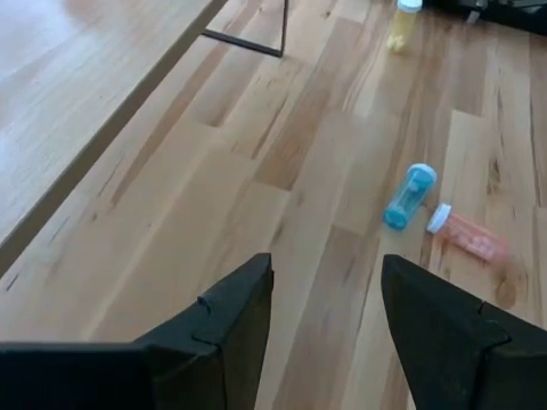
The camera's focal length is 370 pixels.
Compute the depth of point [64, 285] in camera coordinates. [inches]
11.4in
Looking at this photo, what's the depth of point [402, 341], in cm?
8.9cm
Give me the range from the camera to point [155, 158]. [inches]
13.9in
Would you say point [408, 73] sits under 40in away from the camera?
yes
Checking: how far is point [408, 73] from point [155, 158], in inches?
11.9in
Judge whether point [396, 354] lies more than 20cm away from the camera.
yes
